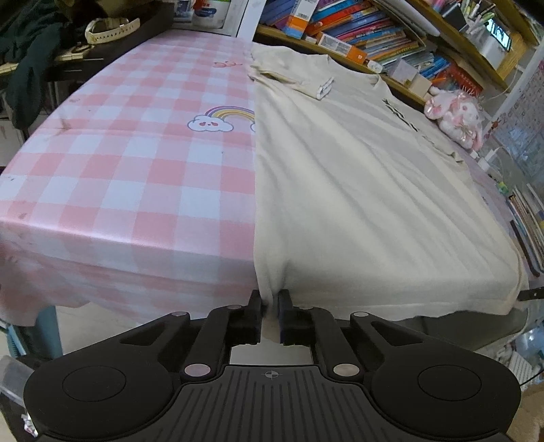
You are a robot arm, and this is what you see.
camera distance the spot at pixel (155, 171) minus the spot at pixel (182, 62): -13 centimetres
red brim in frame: No
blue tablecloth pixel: Not visible
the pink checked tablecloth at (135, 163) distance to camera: 15 centimetres
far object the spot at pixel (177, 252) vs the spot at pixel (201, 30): The spot at pixel (201, 30)
